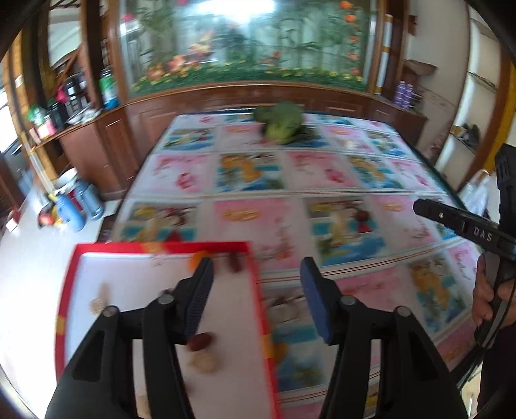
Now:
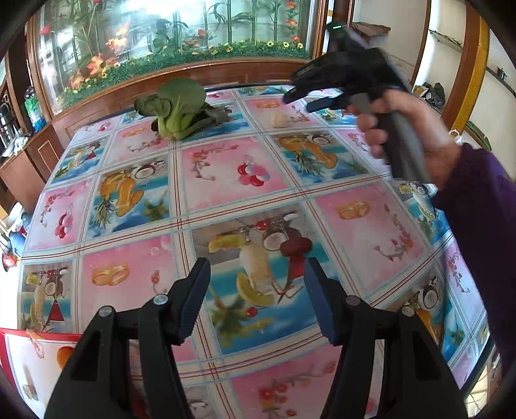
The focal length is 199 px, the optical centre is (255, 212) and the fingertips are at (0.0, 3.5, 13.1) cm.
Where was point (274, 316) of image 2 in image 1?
[350, 249]
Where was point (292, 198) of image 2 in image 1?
[359, 193]
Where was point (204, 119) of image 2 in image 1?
[301, 134]
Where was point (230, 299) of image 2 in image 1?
[327, 236]
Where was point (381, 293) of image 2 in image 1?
[407, 254]
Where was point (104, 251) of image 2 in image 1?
[234, 201]
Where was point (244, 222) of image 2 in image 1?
[333, 199]
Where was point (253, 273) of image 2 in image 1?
[338, 225]
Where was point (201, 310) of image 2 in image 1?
[310, 240]
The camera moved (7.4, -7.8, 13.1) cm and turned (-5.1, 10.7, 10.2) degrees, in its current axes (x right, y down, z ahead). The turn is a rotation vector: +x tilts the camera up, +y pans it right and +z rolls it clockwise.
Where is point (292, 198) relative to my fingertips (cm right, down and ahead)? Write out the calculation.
In image 1: (359, 193)
Lens distortion: too large to triangulate
Depth ≈ 22.7 cm
Right of the camera = (x − centre x) × depth ÷ focal length = (292 − 255) × 22.7 ÷ 199 = 4.2 cm
Down from the camera = (y − centre y) × depth ÷ focal length = (198 − 212) × 22.7 ÷ 199 = -1.6 cm
From the fingertips = (right, down, depth) − fingertips = (4.2, -1.6, 22.7) − (0.0, 3.5, 13.1) = (4.2, -5.1, 9.6) cm
Is that point where the fingertips would close? no
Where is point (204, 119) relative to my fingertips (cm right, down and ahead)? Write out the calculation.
In image 1: (301, 134)
Lens distortion: too large to triangulate
Depth ≈ 29.0 cm
Right of the camera ≈ -8.2 cm
Down from the camera ≈ -15.1 cm
From the fingertips = (right, down, depth) − fingertips = (-8.2, -15.1, 29.0) − (0.0, 3.5, 13.1) = (-8.2, -18.6, 15.9) cm
Is that point where the fingertips would close? no
